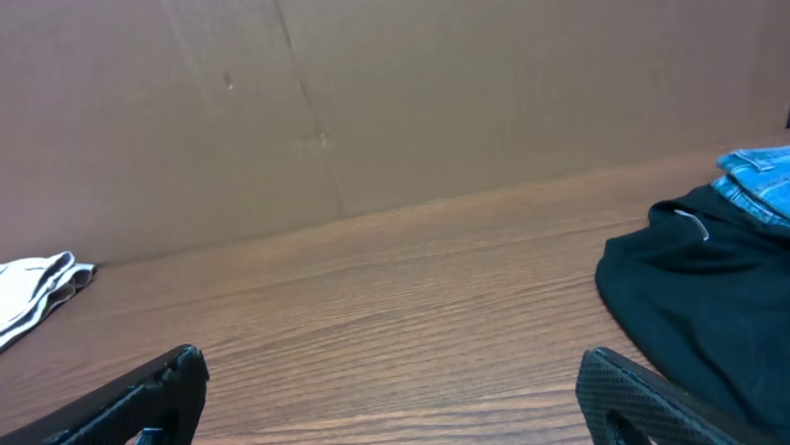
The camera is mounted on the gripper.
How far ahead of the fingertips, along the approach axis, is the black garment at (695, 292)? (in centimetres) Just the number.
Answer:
19.6
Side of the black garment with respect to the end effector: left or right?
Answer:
right
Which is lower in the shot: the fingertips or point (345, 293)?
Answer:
the fingertips
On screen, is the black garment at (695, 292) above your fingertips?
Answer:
yes
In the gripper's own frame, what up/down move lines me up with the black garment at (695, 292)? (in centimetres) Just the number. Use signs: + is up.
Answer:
-11.3
